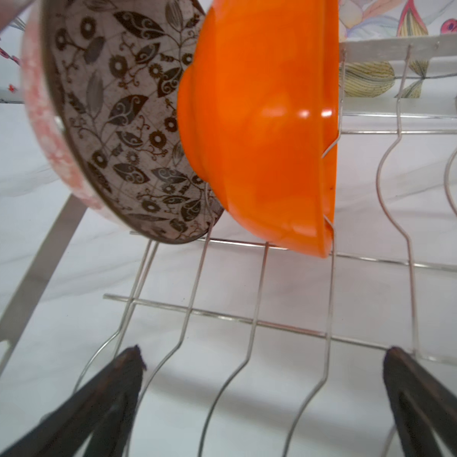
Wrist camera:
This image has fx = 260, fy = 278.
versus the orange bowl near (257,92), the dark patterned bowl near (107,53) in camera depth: farther
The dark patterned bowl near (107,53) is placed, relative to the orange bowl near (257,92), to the left in this shot.
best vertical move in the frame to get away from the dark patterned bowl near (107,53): down
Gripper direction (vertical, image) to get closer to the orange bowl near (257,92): up.
